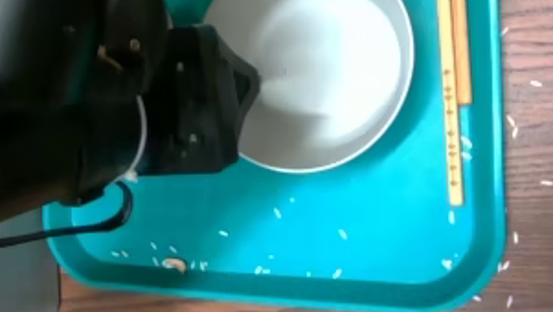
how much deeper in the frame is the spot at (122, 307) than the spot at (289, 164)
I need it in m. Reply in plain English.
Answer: Along the optical axis, the spot at (122, 307) lies beyond the spot at (289, 164) by 0.082 m.
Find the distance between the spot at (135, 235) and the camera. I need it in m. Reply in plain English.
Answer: In camera coordinates, the spot at (135, 235) has a depth of 0.408 m.
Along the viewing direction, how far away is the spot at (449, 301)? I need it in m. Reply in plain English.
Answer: The depth of the spot at (449, 301) is 0.321 m.
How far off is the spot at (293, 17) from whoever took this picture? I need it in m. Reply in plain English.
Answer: The camera is separated from the spot at (293, 17) by 0.361 m.
